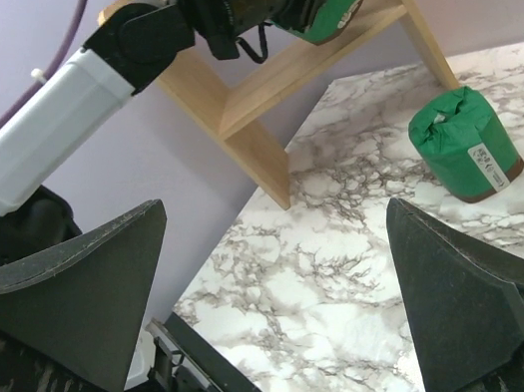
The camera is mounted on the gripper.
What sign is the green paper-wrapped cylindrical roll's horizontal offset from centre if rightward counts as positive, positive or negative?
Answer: Positive.
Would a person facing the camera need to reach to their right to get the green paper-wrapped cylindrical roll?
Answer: No.
